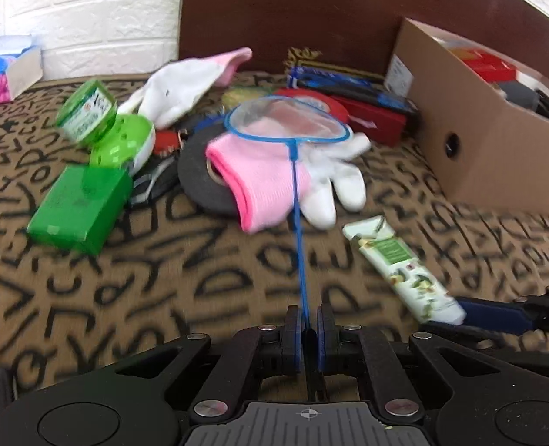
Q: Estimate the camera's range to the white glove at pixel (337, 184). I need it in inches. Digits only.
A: 10.0
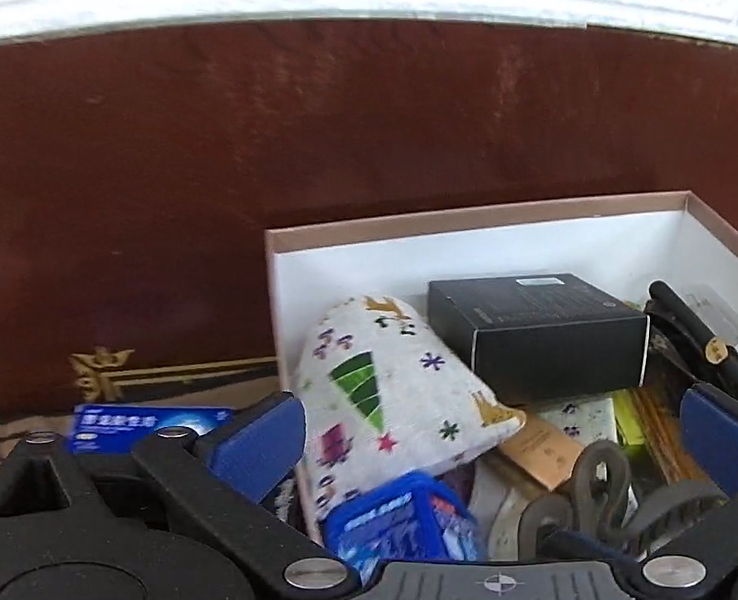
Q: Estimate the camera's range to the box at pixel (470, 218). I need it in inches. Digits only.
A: 14.9
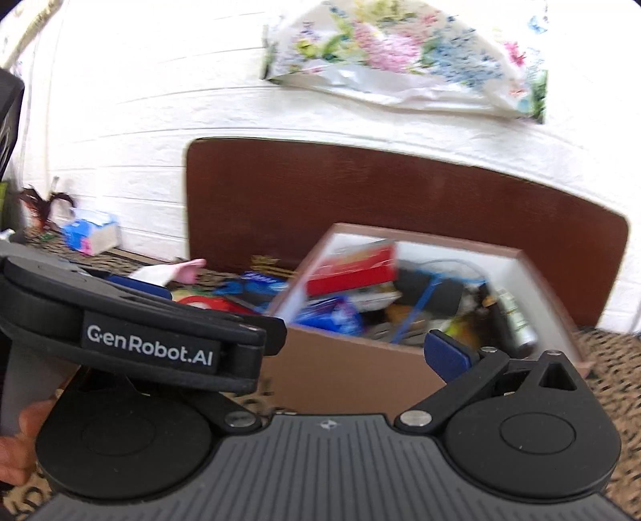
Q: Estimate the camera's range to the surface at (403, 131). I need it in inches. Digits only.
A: 17.1
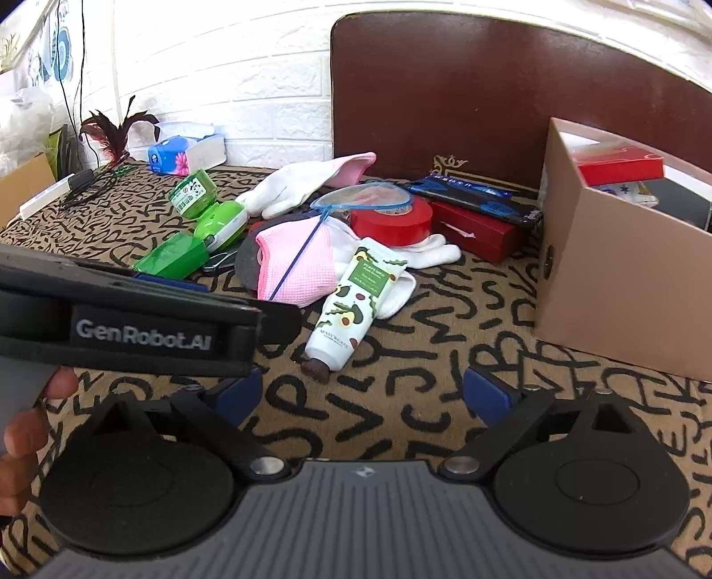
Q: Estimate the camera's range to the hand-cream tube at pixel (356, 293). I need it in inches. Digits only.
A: 8.6
